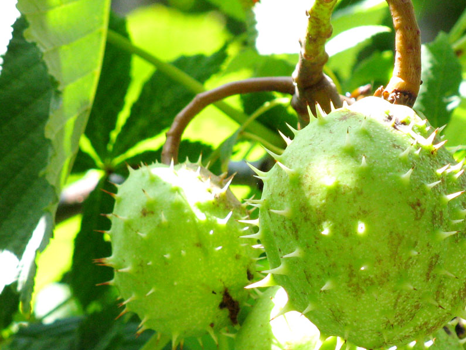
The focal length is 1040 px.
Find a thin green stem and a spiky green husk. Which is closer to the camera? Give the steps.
Thin green stem: at (191, 84), depth ~ 28.6 cm
Spiky green husk: at (373, 224), depth ~ 18.7 cm
Depths: 18.7 < 28.6
Closer to the camera: spiky green husk
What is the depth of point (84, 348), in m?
0.262
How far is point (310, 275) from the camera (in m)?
0.192
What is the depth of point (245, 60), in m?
0.298
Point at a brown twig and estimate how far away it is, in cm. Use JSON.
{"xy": [216, 97], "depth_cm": 24.7}
